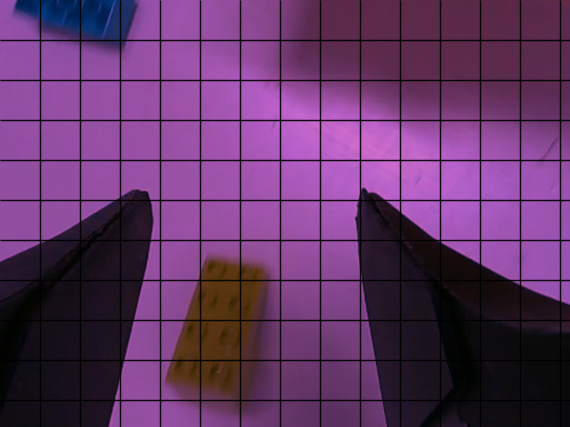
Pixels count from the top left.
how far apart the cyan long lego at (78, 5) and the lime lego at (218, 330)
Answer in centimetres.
About 19.7 centimeters, straight-line.
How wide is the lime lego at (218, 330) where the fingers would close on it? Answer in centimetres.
Roughly 3.7 centimeters.
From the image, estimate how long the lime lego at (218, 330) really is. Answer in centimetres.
Somewhere around 6.7 centimeters.
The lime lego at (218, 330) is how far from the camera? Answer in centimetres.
About 25.2 centimeters from the camera.
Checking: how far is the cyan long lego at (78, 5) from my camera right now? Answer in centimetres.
The depth is 31.1 centimeters.
